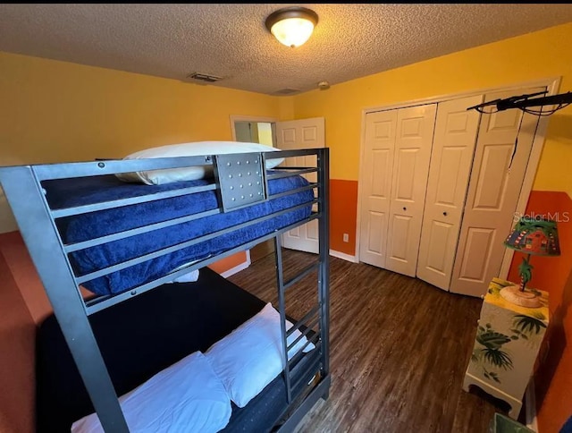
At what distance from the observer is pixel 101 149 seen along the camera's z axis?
2021 mm

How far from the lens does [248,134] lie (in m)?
4.98

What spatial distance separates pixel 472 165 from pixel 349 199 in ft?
4.54

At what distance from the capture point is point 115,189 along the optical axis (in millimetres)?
732

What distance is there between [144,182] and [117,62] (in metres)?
1.77

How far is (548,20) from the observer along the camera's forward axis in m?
1.50

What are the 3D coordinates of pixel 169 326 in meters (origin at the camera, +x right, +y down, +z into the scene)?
(-0.84, 0.79, 1.58)

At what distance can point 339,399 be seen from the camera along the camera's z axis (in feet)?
4.94

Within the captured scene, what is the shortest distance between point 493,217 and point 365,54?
1913mm

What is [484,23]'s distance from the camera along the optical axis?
1.51 m

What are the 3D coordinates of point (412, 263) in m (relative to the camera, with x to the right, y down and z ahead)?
(1.55, 0.58, 2.71)

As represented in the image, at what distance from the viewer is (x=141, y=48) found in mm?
1611

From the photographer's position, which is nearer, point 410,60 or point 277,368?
point 277,368

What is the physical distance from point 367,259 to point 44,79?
3.73 meters

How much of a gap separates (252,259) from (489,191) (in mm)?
2932

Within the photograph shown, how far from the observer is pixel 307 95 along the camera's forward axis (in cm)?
313

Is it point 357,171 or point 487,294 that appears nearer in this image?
point 487,294

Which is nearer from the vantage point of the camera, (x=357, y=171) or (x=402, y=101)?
(x=402, y=101)

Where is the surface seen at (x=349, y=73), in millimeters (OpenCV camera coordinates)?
(704, -1571, 2432)

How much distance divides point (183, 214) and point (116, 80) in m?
2.17

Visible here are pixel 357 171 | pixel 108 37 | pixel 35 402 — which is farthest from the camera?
pixel 357 171

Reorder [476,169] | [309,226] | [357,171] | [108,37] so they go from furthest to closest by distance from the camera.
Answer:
[309,226], [357,171], [476,169], [108,37]

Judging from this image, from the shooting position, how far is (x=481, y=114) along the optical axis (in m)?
1.96
